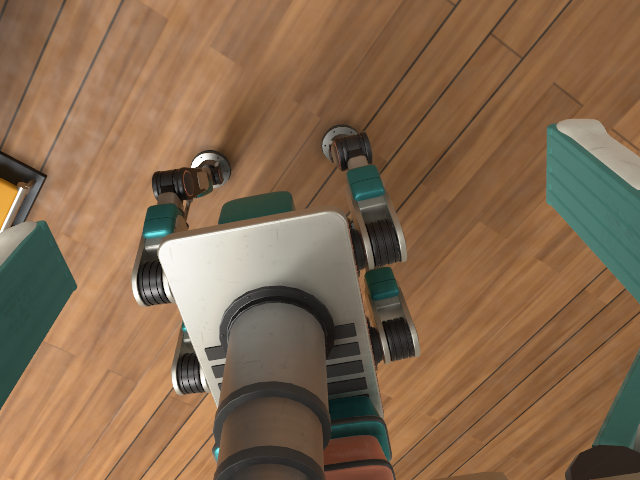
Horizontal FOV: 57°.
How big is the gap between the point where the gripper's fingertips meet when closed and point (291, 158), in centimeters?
127.7

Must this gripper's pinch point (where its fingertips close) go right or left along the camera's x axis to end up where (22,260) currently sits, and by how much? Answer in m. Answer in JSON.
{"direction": "left", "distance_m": 0.072}

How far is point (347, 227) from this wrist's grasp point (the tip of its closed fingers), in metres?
0.730

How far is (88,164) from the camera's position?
1.425m

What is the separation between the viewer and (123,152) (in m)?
1.412

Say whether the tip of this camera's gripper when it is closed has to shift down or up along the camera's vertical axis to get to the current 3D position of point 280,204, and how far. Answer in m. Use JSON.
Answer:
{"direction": "up", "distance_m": 0.050}

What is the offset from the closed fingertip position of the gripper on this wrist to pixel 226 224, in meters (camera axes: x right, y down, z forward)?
(-0.139, -0.015, 0.737)

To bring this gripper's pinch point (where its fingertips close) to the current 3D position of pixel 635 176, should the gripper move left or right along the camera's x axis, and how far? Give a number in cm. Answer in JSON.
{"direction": "right", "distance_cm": 7.5}

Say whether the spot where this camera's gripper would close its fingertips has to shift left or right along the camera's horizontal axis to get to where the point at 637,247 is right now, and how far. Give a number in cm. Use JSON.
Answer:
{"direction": "right", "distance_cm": 7.3}

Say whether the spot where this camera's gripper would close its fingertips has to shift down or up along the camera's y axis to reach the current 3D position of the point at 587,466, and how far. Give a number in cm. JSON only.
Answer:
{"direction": "down", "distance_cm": 3.1}

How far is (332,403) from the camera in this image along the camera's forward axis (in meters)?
1.055

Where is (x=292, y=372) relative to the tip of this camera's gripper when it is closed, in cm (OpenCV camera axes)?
(-3.1, 19.2, 63.4)

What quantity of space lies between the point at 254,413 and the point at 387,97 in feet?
2.825

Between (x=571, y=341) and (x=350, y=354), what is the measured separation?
3.346ft

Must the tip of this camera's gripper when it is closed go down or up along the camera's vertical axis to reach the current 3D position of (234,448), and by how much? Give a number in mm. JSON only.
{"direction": "down", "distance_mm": 265}

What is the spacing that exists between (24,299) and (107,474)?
2101mm

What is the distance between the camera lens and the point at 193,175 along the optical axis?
1.201 m

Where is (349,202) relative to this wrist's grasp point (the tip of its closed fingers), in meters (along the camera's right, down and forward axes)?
(0.060, -0.059, 0.889)

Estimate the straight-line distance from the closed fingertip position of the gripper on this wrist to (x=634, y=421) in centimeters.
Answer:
11.3

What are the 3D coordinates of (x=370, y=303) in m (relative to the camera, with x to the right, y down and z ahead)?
(0.100, 0.126, 1.156)
